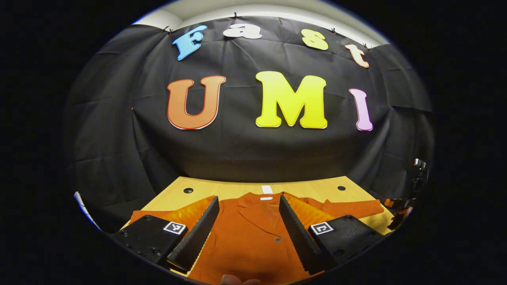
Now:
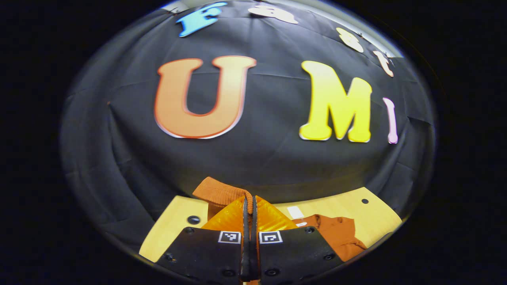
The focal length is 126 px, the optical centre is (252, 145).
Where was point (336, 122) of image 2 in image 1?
[285, 113]
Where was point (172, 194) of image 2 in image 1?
[176, 175]
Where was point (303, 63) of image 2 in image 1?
[257, 74]
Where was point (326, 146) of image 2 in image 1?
[280, 131]
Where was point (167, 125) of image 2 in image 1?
[175, 122]
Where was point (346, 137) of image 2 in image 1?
[298, 124]
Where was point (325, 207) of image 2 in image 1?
[296, 189]
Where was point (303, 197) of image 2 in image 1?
[274, 176]
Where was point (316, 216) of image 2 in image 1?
[282, 193]
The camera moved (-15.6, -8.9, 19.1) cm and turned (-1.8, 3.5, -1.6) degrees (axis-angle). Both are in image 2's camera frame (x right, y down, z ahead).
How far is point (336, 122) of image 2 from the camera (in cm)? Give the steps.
Match in image 1: (285, 113)
Lens distortion: too large to triangulate
Depth ≈ 34.4 cm
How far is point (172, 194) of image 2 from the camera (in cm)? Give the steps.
Match in image 1: (176, 175)
Lens distortion: too large to triangulate
Depth ≈ 49.4 cm
